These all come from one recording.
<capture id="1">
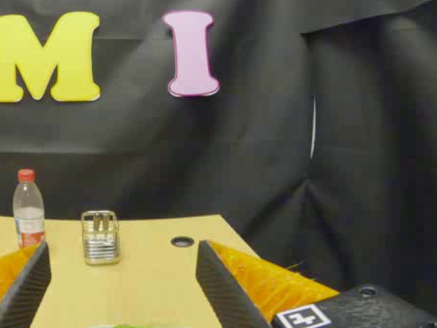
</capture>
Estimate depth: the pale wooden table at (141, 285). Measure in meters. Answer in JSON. {"value_m": 0.546}
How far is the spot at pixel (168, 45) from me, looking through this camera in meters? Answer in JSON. {"value_m": 0.899}
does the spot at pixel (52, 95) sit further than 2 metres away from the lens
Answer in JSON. {"value": false}
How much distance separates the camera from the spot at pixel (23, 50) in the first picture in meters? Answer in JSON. {"value_m": 0.744}
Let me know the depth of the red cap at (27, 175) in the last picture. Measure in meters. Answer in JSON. {"value_m": 0.505}
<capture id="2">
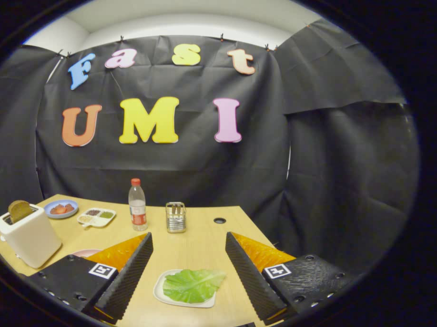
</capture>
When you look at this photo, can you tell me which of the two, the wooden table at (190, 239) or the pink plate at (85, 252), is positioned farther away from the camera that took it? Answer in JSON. {"value": "wooden table"}
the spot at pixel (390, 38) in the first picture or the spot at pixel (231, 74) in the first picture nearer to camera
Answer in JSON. {"value": "spot at pixel (390, 38) in the first picture"}
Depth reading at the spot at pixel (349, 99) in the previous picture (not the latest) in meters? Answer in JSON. {"value_m": 0.895}
